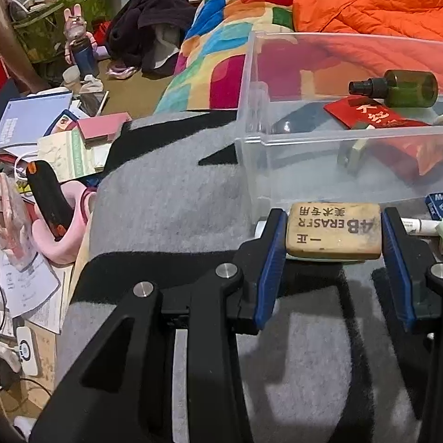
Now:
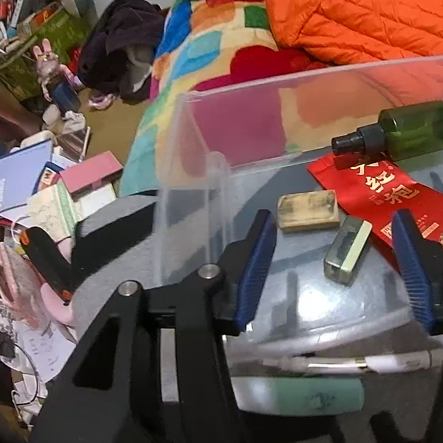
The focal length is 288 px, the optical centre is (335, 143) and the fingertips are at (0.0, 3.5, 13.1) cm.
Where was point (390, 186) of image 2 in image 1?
[386, 120]
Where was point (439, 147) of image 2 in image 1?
[424, 105]
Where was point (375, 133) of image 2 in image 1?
[380, 83]
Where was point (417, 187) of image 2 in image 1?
[406, 121]
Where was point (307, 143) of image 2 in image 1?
[324, 96]
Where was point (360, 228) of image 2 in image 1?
[364, 137]
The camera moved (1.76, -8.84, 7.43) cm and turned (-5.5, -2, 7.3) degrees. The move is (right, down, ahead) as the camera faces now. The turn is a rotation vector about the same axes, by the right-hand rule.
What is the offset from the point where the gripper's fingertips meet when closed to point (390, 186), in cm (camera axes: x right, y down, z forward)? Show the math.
Match in image 1: (386, 120)
Lens distortion: small
Without the rotation = (386, 120) rotated by (5.5, 2, -7.3) degrees = (392, 85)
Parallax in y = 85 − 186 = -101 px
Pixels from centre = 85 − 143 = -58 px
Depth = (focal length × move down − pixels from centre × move ahead) ÷ parallax = (288 × (-8.84) − (-58) × 7.43) ÷ (-101) = (-2545.92 − (-430.94)) ÷ (-101) = -2114.98 ÷ (-101) = 20.9 cm
Right of the camera = (x − centre x) × depth ÷ focal length = (390 − 335) × 20.9 ÷ 288 = 4.0 cm
Down from the camera = (y − centre y) × depth ÷ focal length = (186 − 143) × 20.9 ÷ 288 = 3.1 cm
Offset = (right, down, depth) − fingertips = (4.0, 3.1, 20.9) − (0.0, 3.5, 13.1) = (4.0, -0.4, 7.8) cm
Between the fingers? no
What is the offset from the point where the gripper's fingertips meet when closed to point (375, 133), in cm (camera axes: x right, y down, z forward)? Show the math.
Match in image 1: (380, 83)
Lens distortion: small
Without the rotation = (380, 83) rotated by (5.5, 2, -7.3) degrees = (382, 47)
Parallax in y = 47 − 133 = -86 px
Pixels from centre = 47 − 143 = -96 px
Depth = (focal length × move down − pixels from centre × move ahead) ÷ parallax = (288 × (-8.84) − (-96) × 7.43) ÷ (-86) = (-2545.92 − (-713.28)) ÷ (-86) = -1832.64 ÷ (-86) = 21.3 cm
Right of the camera = (x − centre x) × depth ÷ focal length = (375 − 335) × 21.3 ÷ 288 = 3.0 cm
Down from the camera = (y − centre y) × depth ÷ focal length = (133 − 143) × 21.3 ÷ 288 = -0.7 cm
Offset = (right, down, depth) − fingertips = (3.0, -0.7, 21.3) − (0.0, 3.5, 13.1) = (3.0, -4.2, 8.2) cm
Between the fingers? no
